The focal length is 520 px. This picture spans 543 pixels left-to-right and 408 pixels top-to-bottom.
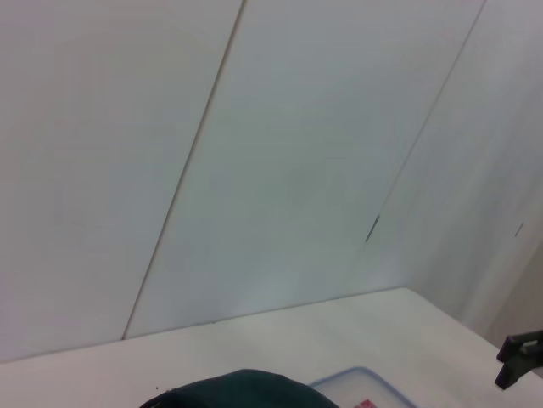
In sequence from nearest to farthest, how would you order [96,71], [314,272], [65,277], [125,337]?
[96,71] < [65,277] < [125,337] < [314,272]

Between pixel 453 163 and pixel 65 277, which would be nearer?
pixel 65 277

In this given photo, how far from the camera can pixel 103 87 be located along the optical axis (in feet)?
1.189

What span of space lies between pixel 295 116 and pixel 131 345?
28.0 centimetres

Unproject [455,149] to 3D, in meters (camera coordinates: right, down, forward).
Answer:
(0.300, -0.091, 0.826)

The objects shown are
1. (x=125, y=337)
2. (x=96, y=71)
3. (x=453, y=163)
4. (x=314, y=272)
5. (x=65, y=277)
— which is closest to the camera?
(x=96, y=71)

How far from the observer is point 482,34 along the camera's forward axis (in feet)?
2.286

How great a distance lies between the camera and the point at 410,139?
2.317ft

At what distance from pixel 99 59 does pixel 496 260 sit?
1252 millimetres

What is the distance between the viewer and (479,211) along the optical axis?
105.6 centimetres

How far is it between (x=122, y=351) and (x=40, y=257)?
149 mm

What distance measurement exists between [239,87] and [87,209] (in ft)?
0.532

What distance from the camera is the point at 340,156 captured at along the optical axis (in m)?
0.611

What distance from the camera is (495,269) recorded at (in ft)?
4.575

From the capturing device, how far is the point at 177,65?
0.394 metres

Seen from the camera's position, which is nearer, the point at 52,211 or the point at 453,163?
the point at 52,211

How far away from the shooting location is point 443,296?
3.889 ft

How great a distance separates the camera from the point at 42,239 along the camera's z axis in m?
0.390

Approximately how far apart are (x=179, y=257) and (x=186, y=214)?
0.050 m

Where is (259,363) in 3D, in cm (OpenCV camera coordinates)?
(-0.8, 17.5, 58.0)

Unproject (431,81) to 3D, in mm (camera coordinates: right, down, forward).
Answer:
(211, -160, 666)

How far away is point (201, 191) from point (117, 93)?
13.4 cm

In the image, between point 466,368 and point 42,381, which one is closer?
point 42,381
